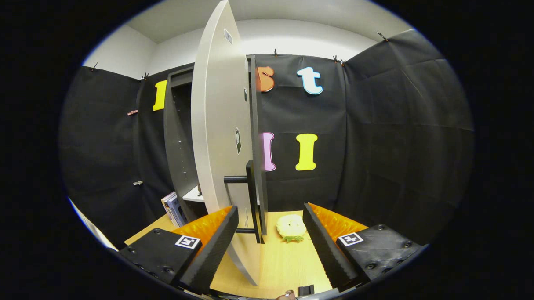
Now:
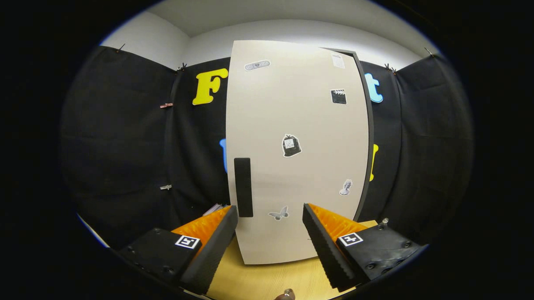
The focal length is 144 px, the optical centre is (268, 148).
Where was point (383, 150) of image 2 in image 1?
[324, 139]
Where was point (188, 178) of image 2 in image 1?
[154, 174]
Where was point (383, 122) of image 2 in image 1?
[323, 112]
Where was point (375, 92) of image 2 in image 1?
[314, 84]
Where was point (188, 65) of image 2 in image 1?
[150, 74]
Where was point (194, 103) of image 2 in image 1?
[153, 109]
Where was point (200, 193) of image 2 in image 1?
[166, 187]
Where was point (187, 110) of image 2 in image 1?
[149, 115]
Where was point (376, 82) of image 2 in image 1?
[317, 75]
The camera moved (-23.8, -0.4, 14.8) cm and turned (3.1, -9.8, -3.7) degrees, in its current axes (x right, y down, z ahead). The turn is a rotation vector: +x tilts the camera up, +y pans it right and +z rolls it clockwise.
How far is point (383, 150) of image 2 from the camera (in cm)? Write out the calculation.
Match in image 1: (324, 139)
Lens distortion: too large to triangulate
Depth by eye ~ 80.6 cm
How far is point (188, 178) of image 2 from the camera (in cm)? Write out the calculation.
Match in image 1: (154, 174)
Lens distortion: too large to triangulate
Depth by eye ~ 96.2 cm
